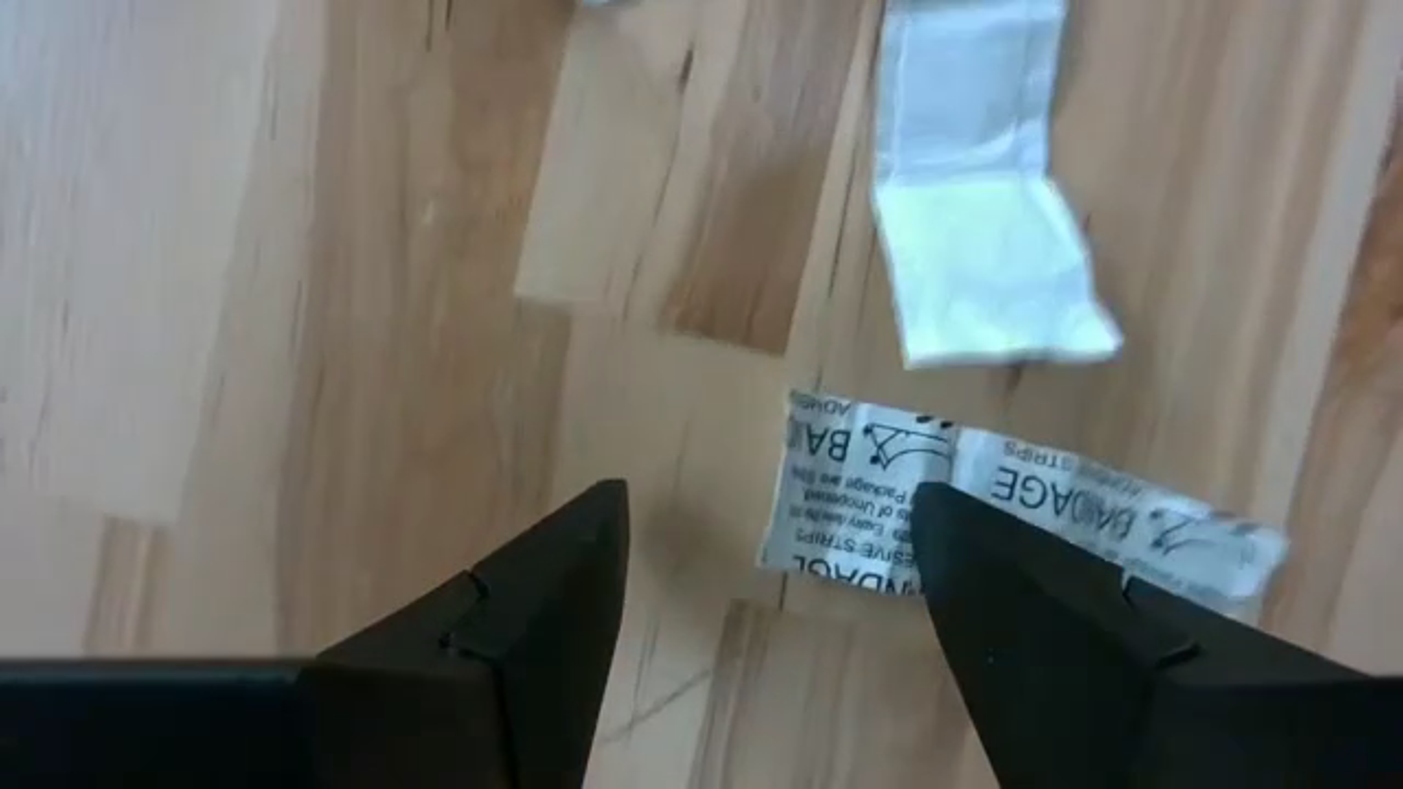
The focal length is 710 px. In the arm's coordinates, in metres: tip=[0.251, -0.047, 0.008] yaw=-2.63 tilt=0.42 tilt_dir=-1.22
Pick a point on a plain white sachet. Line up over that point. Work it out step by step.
Plain white sachet: at (978, 242)
Where the gripper would land: (770, 523)
Gap right in the image ≈ 0.032 m
Gap up in the image ≈ 0.043 m
Image right, in the arm's axes = (cos(yaw), sin(yaw)) = (cos(-2.63), sin(-2.63)) = (-0.872, -0.490)
Image up, in the arm's axes = (-sin(yaw), cos(yaw)) = (0.490, -0.872)
Move = gap right × image right + gap up × image up = 0.032 × (-0.872, -0.490) + 0.043 × (0.490, -0.872) = (-0.007, -0.053) m
New position = tip + move = (0.251, -0.047) + (-0.007, -0.053) = (0.244, -0.100) m
Distance to move = √((-0.007)² + (-0.053)²) = 0.053 m
Lined up to begin with (within 0.02 m)? 0.053 ≥ 0.02, so no
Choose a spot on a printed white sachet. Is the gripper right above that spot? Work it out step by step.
Printed white sachet: at (875, 487)
Where the gripper would land: (770, 523)
Gap right in the image ≈ 0.017 m
Gap up in the image ≈ 0.005 m
Image right, in the arm's axes = (cos(yaw), sin(yaw)) = (cos(-2.63), sin(-2.63)) = (-0.872, -0.490)
Image up, in the arm's axes = (-sin(yaw), cos(yaw)) = (0.490, -0.872)
Move = gap right × image right + gap up × image up = 0.017 × (-0.872, -0.490) + 0.005 × (0.490, -0.872) = (-0.012, -0.013) m
New position = tip + move = (0.251, -0.047) + (-0.012, -0.013) = (0.239, -0.060) m
Distance to move = √((-0.012)² + (-0.013)²) = 0.018 m
Lined up (within 0.02 m)? 0.018 < 0.02, so yes
